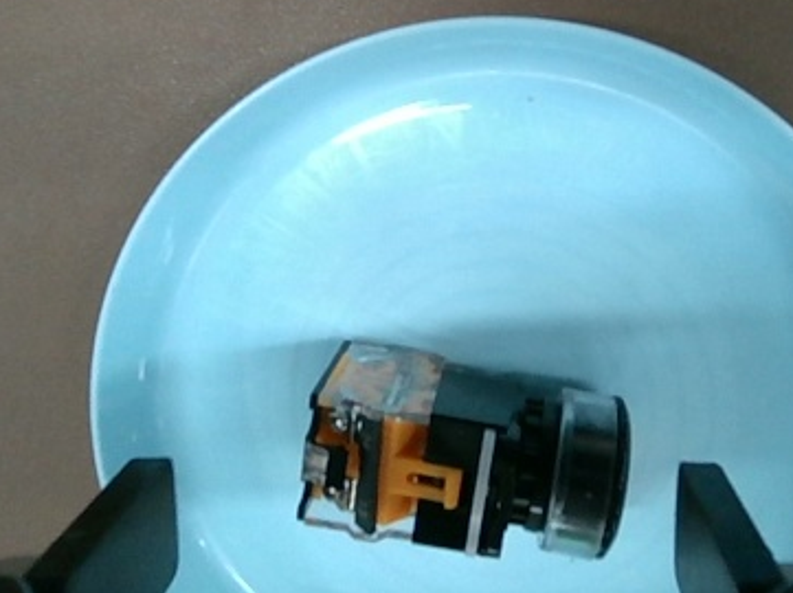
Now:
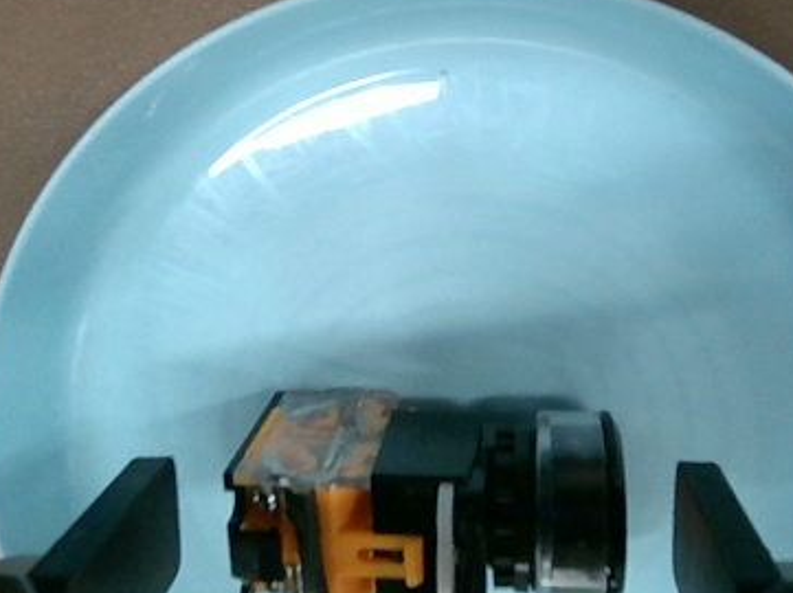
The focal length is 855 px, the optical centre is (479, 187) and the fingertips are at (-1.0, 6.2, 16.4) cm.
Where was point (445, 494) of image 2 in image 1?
[489, 438]
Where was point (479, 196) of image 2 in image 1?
[541, 204]
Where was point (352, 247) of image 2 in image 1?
[428, 230]
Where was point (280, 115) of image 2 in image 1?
[387, 113]
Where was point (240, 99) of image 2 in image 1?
[356, 97]
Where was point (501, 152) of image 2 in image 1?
[565, 171]
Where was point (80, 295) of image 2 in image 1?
[194, 236]
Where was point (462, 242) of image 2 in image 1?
[519, 240]
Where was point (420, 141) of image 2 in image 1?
[501, 152]
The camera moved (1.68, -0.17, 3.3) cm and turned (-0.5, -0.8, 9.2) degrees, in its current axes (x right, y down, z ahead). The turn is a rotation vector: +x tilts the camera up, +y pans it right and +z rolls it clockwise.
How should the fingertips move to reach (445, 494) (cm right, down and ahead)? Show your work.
Same point in image 1: (489, 438)
Lens distortion: small
Corrected for the turn = (489, 438) rotated by (0.5, 0.8, -9.2) degrees = (540, 424)
Shift in x = 540 - 445 = 95 px
Pixels from centre = 540 - 479 = 61 px
Depth = (focal length * move right - pixels from centre * move ahead) / shift = (855 * 1.68 - 61 * 3.3) / 95 = (1436.4 - 201.3) / 95 = 1235.1 / 95 = 13.0 cm
Right of the camera = (x - centre x) * depth / focal length = (445 - 479) * 13.0 / 855 = -0.5 cm
Down from the camera = (y - centre y) * depth / focal length = (494 - 187) * 13.0 / 855 = 4.7 cm
From the fingertips = (right, down, depth) - fingertips = (-0.5, 4.7, 13.0) - (-1.0, 6.2, 16.4) = (0.5, -1.5, -3.4) cm
If I closed now, would that point be between the fingertips? maybe
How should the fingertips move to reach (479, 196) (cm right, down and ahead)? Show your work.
Same point in image 1: (541, 204)
Lens distortion: small
Corrected for the turn = (541, 204) rotated by (0.5, 0.8, -9.2) degrees = (554, 185)
Shift in x = 554 - 479 = 75 px
Pixels from centre = 554 - 479 = 75 px
Depth = (focal length * move right - pixels from centre * move ahead) / shift = (855 * 1.68 - 75 * 3.3) / 75 = (1436.4 - 247.5) / 75 = 1188.9 / 75 = 15.9 cm
Right of the camera = (x - centre x) * depth / focal length = (479 - 479) * 15.9 / 855 = 0.0 cm
Down from the camera = (y - centre y) * depth / focal length = (196 - 187) * 15.9 / 855 = 0.2 cm
From the fingertips = (right, down, depth) - fingertips = (0.0, 0.2, 15.9) - (-1.0, 6.2, 16.4) = (1.0, -6.0, -0.5) cm
If I closed now, would that point be between the fingertips? no
